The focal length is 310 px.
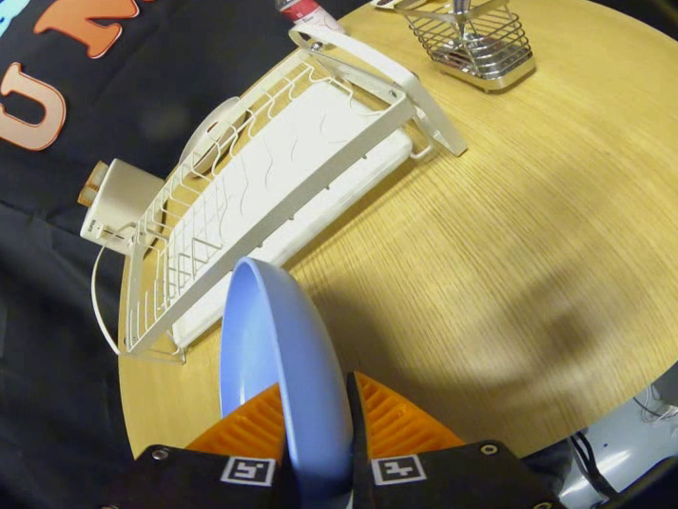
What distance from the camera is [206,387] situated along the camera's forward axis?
284 mm

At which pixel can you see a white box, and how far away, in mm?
[117,201], 455 mm

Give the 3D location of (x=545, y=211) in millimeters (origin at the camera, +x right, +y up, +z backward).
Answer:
(120, 28, -151)

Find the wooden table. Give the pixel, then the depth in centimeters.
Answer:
(560, 256), 13.7 centimeters

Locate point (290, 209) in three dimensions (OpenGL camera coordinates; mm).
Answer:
(-29, 31, -187)

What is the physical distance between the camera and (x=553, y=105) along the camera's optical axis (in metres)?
0.162

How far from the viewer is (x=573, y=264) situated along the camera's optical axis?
0.130 m

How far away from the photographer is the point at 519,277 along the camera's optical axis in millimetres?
149

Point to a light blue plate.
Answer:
[275,353]

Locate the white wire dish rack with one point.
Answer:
(275, 182)

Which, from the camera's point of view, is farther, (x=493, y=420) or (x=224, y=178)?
(x=224, y=178)

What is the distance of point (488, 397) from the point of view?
0.132 metres

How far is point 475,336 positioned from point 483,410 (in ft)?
0.155

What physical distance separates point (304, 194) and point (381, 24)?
0.471 meters

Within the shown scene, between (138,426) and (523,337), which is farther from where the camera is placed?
(138,426)

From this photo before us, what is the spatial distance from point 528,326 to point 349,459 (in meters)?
0.114

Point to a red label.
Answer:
(301,6)

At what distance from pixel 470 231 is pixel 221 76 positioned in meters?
0.728

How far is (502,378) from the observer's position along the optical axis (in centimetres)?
13.2

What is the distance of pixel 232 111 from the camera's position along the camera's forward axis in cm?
32.1

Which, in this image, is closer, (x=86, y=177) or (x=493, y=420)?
(x=493, y=420)

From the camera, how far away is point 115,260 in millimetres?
803

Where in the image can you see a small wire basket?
[476,39]
